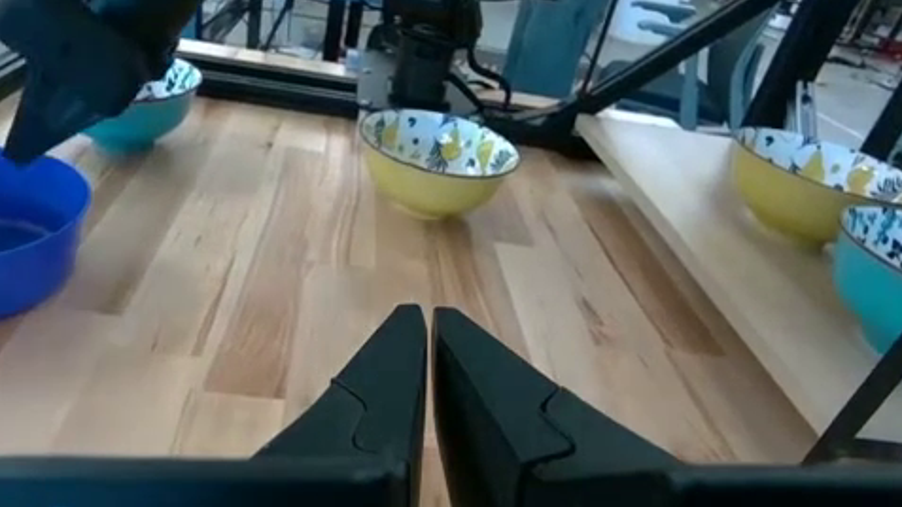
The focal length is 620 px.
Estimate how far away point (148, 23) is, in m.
0.312
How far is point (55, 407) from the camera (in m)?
0.260
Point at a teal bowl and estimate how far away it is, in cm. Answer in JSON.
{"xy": [127, 133], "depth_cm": 45.2}
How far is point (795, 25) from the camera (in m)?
0.583
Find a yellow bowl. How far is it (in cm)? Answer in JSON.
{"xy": [825, 188], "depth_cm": 37.3}
